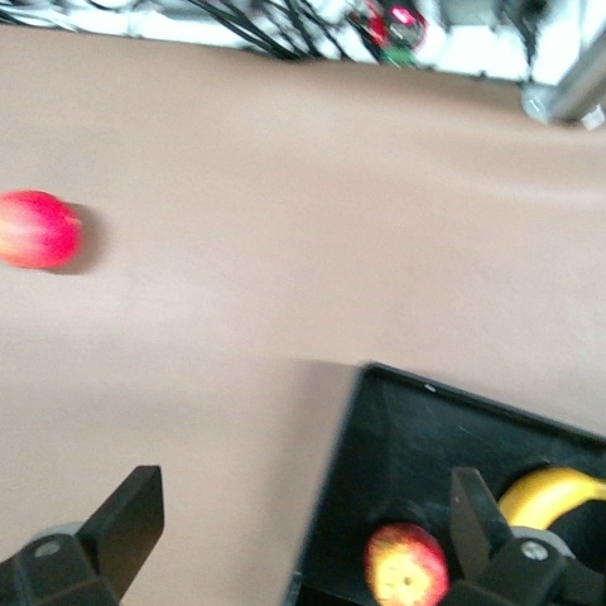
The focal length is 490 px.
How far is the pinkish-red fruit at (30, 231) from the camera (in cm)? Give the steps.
True size ≈ 7.1 cm
Endpoints: (30, 190), (30, 268)
Size in the image = 268 − 190 = 78 px
Distance = focal length × true size / size in the image = 490 × 7.1 / 78 = 44.6 cm
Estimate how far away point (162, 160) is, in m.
0.500
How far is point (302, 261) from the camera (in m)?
0.492
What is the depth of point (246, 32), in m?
0.485
